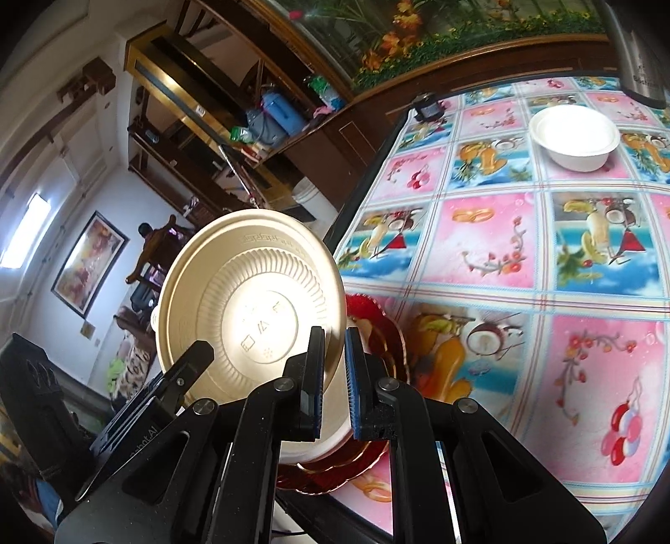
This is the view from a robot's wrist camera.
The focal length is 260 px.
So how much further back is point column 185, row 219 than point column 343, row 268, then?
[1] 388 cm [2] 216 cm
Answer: [1]
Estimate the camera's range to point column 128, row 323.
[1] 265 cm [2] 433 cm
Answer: [1]
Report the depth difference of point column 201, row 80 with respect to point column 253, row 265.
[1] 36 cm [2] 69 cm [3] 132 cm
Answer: [3]
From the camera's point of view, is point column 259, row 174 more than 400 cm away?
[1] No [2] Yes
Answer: [1]
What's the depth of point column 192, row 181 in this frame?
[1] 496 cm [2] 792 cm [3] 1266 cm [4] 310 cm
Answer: [4]
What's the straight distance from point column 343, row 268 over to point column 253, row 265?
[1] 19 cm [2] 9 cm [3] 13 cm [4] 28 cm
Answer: [1]
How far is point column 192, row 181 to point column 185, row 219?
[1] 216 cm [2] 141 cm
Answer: [2]
